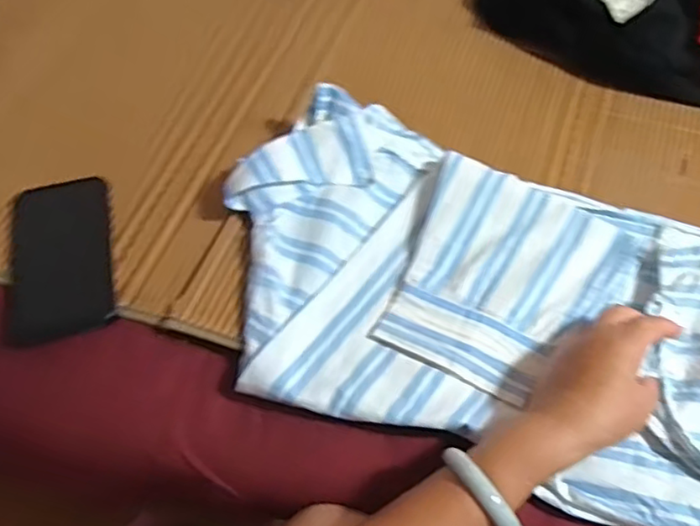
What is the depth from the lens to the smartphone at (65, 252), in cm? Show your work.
Edges: (58, 182), (58, 341)
Actual size across the view ≈ 13.5 cm
Size in pixels = 341 − 182 = 159 px
Focal length ≈ 620 px
Distance from the camera = focal length × actual size / size in pixels = 620 × 13.5 / 159 = 52.6 cm
